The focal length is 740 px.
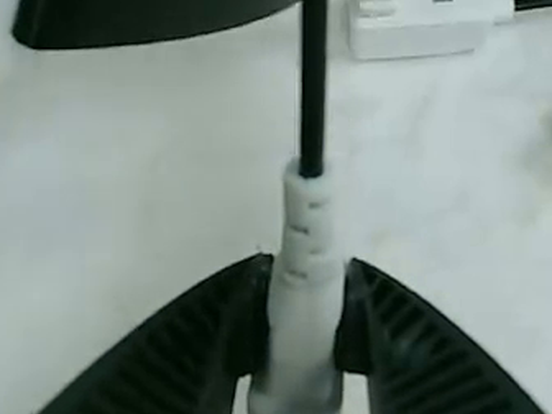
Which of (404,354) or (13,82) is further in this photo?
(13,82)

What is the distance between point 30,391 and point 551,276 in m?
0.148

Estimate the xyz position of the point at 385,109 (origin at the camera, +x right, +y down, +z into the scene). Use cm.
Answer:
(3.6, -3.2, 23.9)

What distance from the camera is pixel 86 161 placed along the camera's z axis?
0.801 feet

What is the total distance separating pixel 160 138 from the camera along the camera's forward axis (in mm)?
245

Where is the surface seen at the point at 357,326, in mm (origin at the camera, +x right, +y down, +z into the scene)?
(14, 20, 125)

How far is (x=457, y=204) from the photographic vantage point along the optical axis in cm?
22.1

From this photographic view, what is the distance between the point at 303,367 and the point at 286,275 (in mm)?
16

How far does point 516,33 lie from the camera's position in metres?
0.247

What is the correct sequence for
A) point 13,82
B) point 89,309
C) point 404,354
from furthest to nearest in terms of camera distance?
1. point 13,82
2. point 89,309
3. point 404,354

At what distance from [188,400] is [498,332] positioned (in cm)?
12.6

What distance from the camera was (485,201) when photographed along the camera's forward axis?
22.0 cm

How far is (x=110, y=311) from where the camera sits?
8.63 inches

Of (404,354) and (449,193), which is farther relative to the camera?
(449,193)

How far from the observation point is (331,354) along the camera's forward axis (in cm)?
12.6

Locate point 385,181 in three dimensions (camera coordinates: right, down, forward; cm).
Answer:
(3.4, -0.8, 22.7)

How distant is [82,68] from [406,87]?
0.367ft

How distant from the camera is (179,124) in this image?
0.808ft

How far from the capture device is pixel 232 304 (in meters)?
0.120

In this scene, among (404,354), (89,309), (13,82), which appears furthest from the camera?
(13,82)

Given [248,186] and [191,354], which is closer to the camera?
[191,354]

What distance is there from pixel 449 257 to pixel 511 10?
90 mm
